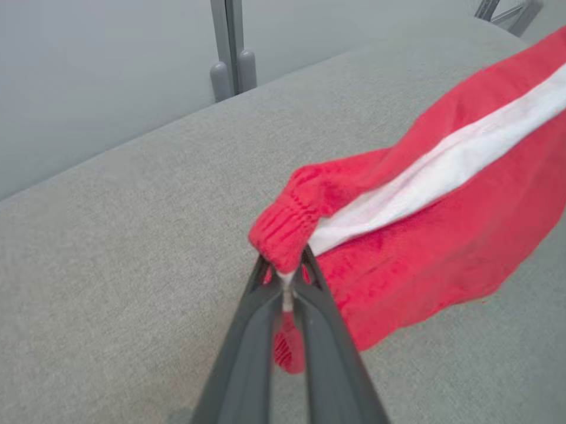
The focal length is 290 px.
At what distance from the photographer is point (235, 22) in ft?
1.863

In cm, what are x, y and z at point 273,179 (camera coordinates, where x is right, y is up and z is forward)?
(-1.1, 3.4, 31.2)

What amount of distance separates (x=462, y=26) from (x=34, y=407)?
31.79 inches

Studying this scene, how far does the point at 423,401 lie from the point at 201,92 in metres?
0.646

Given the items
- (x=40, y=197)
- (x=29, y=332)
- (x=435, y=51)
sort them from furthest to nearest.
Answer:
(x=435, y=51) > (x=40, y=197) > (x=29, y=332)

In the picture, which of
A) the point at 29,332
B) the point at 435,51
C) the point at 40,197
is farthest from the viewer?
the point at 435,51

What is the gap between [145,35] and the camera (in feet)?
1.615

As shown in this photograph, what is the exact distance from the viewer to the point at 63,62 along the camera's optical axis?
17.44 inches

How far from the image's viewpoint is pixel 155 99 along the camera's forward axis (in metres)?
0.586

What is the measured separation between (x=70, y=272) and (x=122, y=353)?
0.092m

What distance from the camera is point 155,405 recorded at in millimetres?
202

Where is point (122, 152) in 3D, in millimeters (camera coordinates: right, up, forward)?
(-182, 67, 333)

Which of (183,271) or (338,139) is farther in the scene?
(338,139)

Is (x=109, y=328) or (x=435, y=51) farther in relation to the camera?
(x=435, y=51)

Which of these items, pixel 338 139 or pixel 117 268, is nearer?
pixel 117 268

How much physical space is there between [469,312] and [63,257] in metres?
0.373

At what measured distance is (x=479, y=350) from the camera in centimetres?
23.7

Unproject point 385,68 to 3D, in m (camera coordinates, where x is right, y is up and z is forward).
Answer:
(0.153, 0.216, 0.435)

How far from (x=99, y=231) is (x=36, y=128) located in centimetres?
35.3

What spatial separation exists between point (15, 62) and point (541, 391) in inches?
28.41

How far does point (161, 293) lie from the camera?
9.64 inches

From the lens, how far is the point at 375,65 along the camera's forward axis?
0.438m

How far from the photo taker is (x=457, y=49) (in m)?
0.487
